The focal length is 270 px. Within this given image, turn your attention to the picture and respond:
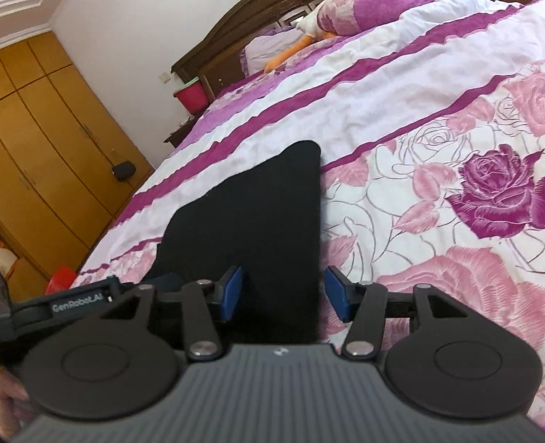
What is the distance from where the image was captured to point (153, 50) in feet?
5.964

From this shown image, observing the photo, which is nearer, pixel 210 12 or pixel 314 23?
pixel 314 23

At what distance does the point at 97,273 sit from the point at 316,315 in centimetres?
61.2

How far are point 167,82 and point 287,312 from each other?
2.472m

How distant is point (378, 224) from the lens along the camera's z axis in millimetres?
186

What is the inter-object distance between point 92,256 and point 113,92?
222.6 centimetres

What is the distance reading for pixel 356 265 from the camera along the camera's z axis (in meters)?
0.172

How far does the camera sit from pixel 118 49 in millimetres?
1799

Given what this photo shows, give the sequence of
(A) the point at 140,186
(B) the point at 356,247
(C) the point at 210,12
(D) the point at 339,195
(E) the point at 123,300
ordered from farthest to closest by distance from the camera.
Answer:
(A) the point at 140,186 → (C) the point at 210,12 → (D) the point at 339,195 → (B) the point at 356,247 → (E) the point at 123,300

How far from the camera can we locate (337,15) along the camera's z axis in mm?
807

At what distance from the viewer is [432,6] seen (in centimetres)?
44.0

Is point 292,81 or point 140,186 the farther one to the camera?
point 140,186

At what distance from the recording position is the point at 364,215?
201mm

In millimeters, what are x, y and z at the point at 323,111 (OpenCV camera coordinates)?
(76, -165, 370)

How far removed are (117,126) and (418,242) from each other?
9.603 ft

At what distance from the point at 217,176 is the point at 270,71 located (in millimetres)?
1150

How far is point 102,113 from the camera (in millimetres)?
2157

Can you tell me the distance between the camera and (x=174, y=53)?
6.056 ft

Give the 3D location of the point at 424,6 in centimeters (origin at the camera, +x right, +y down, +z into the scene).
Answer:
(41.0, -57.8, 45.4)

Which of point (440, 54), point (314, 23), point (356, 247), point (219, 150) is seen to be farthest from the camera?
point (314, 23)

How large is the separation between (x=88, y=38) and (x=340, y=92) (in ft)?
9.350

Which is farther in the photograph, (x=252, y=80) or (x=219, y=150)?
(x=252, y=80)

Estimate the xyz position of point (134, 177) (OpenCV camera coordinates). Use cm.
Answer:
(-137.8, -42.2, 238.3)
